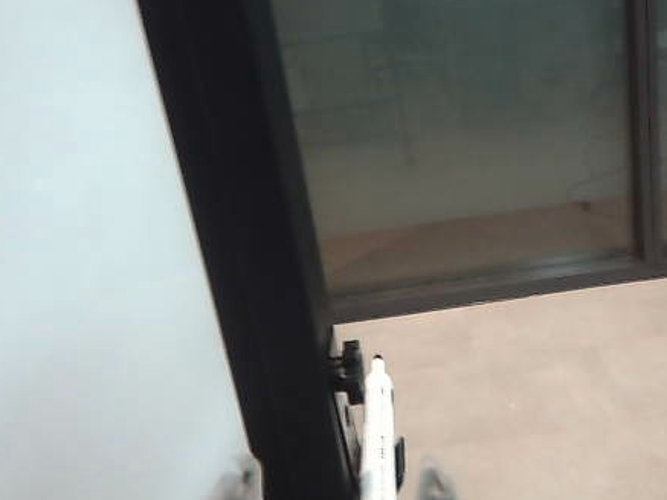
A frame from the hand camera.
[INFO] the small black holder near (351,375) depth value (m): 0.259
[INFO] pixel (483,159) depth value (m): 1.990
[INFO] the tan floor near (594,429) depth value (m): 1.535
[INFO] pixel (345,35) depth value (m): 1.863
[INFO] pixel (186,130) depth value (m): 0.224
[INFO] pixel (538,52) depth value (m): 1.849
